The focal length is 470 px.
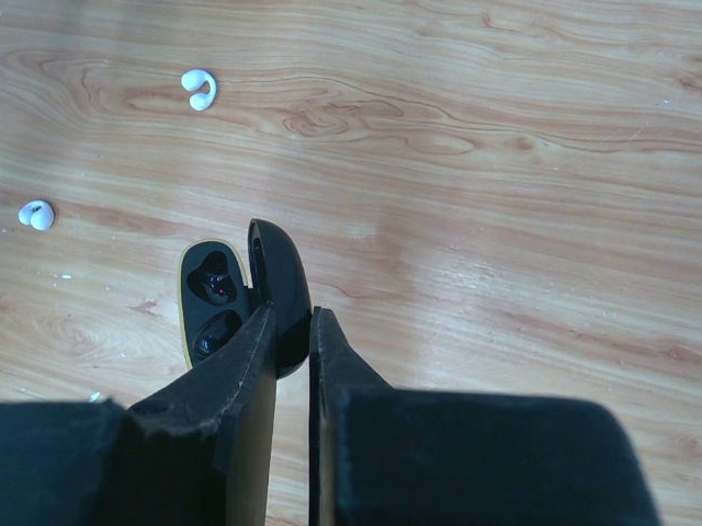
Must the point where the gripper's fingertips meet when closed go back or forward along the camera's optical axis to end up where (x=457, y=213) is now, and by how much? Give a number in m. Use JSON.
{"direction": "forward", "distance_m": 0.173}

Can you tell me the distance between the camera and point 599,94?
30.7cm

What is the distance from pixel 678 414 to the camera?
1.030ft

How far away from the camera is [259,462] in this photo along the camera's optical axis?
0.105m

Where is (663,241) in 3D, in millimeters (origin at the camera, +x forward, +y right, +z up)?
(308, 192, 13)

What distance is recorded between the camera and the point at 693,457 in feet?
1.032

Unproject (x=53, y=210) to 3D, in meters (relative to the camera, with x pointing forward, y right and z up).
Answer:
(0.358, -0.241, 0.042)

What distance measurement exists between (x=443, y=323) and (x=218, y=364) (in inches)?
9.89

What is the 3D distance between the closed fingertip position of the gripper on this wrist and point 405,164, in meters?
0.202

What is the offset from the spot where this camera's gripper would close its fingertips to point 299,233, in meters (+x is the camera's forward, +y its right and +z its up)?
(0.187, -0.017, 0.038)

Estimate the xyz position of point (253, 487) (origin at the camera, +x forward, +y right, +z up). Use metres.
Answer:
(0.097, -0.020, -0.047)

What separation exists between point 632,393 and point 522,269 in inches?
4.10

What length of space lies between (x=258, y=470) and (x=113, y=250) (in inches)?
11.97

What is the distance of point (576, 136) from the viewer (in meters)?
0.310

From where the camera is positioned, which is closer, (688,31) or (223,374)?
(223,374)

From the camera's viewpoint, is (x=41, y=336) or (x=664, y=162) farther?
(x=41, y=336)

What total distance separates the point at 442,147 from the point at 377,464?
30.7 cm

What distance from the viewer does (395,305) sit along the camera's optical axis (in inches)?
13.00

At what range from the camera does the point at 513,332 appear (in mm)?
322

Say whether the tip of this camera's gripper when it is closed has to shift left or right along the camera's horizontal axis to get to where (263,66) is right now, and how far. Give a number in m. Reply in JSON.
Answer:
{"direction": "left", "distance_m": 0.042}

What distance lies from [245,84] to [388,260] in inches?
6.40

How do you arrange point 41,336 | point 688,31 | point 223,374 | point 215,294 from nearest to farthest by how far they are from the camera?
1. point 223,374
2. point 215,294
3. point 688,31
4. point 41,336

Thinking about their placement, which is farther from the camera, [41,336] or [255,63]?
[41,336]

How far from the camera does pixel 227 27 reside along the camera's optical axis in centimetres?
33.1

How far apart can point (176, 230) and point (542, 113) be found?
26.6 cm

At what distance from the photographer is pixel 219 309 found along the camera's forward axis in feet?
0.500

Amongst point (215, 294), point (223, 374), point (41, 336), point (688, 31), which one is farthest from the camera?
point (41, 336)
